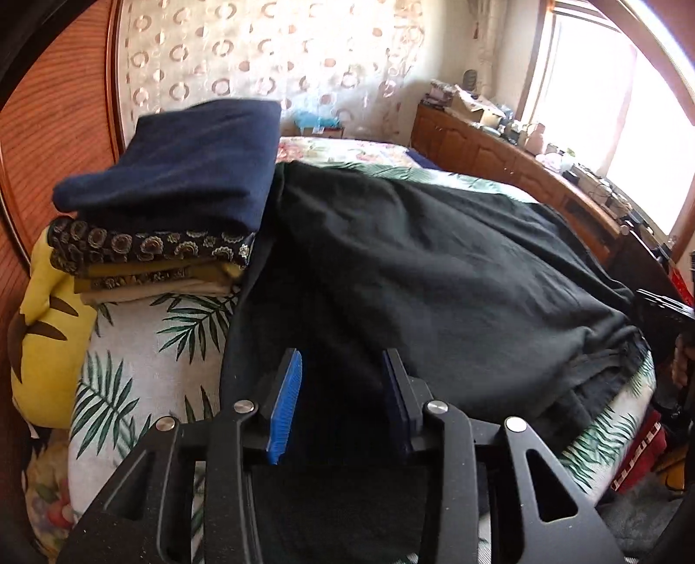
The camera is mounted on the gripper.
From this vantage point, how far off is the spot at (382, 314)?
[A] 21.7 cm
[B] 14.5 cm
[B]

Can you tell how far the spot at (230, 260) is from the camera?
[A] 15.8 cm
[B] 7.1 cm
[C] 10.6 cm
[A]

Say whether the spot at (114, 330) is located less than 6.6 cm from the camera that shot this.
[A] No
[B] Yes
[A]

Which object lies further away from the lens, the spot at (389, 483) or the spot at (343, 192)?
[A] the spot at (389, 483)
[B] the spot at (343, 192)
[B]

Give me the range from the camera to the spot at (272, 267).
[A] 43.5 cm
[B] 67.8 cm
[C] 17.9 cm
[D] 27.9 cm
[C]

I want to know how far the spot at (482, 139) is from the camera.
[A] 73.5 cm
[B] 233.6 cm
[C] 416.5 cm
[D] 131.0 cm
[D]

